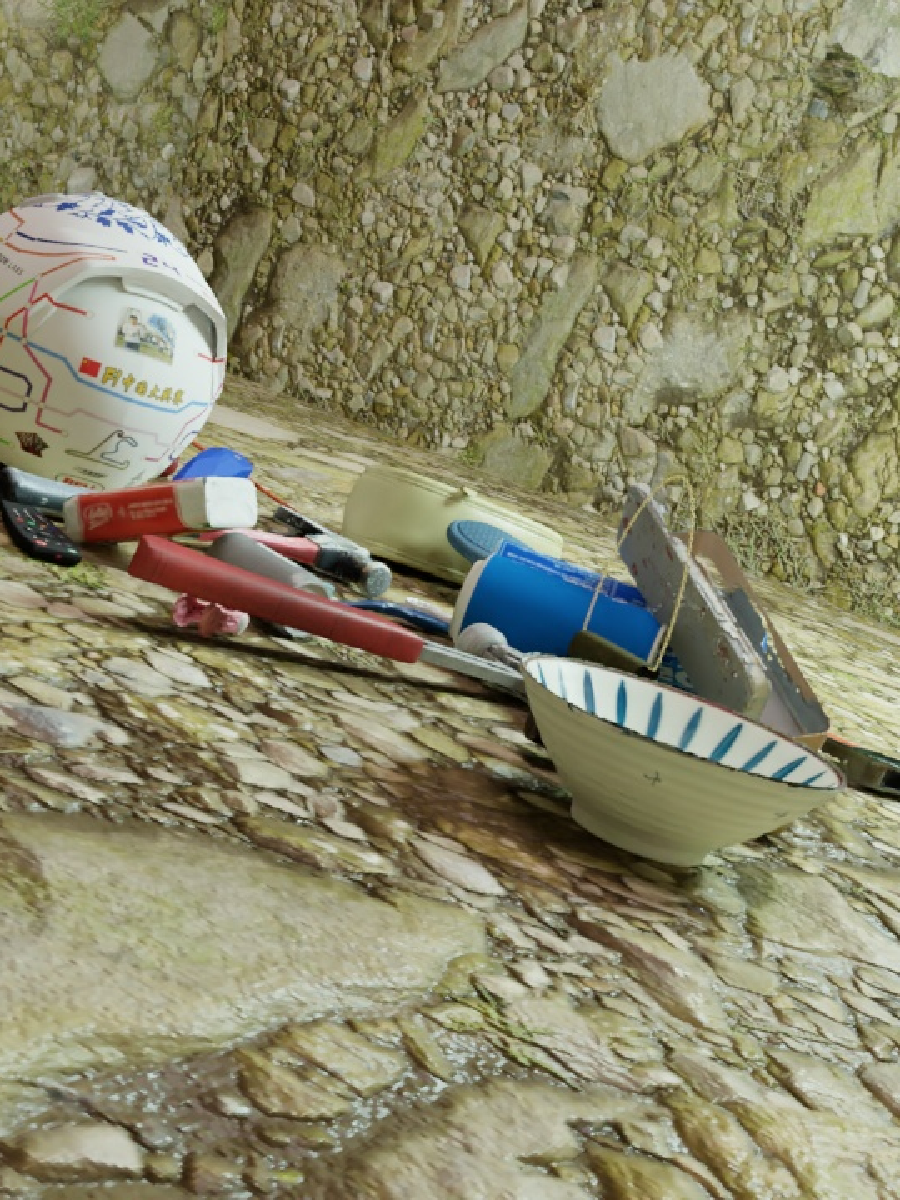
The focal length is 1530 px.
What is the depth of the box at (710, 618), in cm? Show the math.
Edge pixels: (642, 484), (792, 739)
True span ≈ 21.8 cm
Span in pixels = sqrt((792 - 642)^2 + (739 - 484)^2) = 296 px
Depth = focal length * true span / span in pixels = 1530 * 21.8 / 296 = 112.7 cm
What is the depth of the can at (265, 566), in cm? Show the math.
Edge pixels: (233, 531), (322, 597)
True span ≈ 7.5 cm
Span in pixels = sqrt((322 - 233)^2 + (597 - 531)^2) = 111 px
Depth = focal length * true span / span in pixels = 1530 * 7.5 / 111 = 103.4 cm
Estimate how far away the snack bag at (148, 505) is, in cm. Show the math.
Edge pixels: (62, 519), (256, 498)
True span ≈ 13.5 cm
Span in pixels = sqrt((256 - 62)^2 + (519 - 498)^2) = 195 px
Depth = focal length * true span / span in pixels = 1530 * 13.5 / 195 = 105.9 cm
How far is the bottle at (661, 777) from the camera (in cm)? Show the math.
Edge pixels: (558, 776), (824, 769)
True span ≈ 15.7 cm
Span in pixels = sqrt((824 - 558)^2 + (776 - 769)^2) = 266 px
Depth = focal length * true span / span in pixels = 1530 * 15.7 / 266 = 90.3 cm
